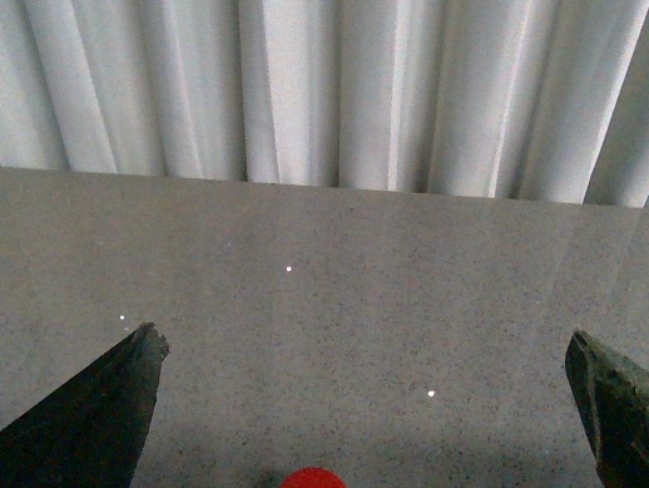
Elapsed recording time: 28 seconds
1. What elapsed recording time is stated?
The stated elapsed recording time is 28 seconds.
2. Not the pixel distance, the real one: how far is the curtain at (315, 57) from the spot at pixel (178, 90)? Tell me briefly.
Best guess: 18.8 centimeters.
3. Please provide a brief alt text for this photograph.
A robot gripper's view of a speckled grey-brown surface with a rounded red object at the lower edge and pale folds behind.
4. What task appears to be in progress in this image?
Possibly approaching a red object
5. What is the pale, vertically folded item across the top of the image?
It appears to be a light grey curtain.
